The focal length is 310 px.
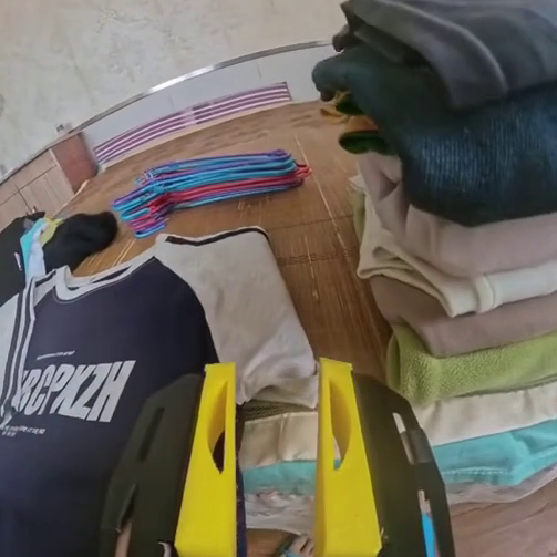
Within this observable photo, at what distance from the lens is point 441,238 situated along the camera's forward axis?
0.493 feet

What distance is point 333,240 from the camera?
15.47 inches

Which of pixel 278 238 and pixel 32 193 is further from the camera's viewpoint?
pixel 32 193

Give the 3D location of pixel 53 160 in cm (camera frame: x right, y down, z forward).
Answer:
(-133.3, -81.3, 157.4)

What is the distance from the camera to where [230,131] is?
1478 mm

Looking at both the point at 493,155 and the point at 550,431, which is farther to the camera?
the point at 550,431

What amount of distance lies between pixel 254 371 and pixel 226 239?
0.792 feet

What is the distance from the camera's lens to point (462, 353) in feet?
0.596

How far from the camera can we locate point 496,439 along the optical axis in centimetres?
18.0

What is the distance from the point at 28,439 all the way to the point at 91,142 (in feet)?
7.636

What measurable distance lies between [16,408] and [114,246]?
15.10 inches

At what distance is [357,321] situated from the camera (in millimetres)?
276

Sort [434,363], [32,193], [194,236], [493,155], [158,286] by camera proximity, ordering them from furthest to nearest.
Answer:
1. [32,193]
2. [194,236]
3. [158,286]
4. [434,363]
5. [493,155]

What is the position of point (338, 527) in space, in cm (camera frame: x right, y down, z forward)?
(1.3, 5.2, 5.0)

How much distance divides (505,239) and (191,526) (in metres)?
0.185

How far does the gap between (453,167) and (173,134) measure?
2.218m

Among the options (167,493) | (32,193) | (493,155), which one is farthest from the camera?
(32,193)

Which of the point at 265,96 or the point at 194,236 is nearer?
the point at 194,236

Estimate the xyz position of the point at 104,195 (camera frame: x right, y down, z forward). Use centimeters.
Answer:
(-70.2, -37.7, 116.7)

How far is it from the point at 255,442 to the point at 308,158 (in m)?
0.672

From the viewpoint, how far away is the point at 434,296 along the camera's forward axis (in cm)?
19.2

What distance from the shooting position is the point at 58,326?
1.192ft

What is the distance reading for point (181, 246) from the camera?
1.482 ft
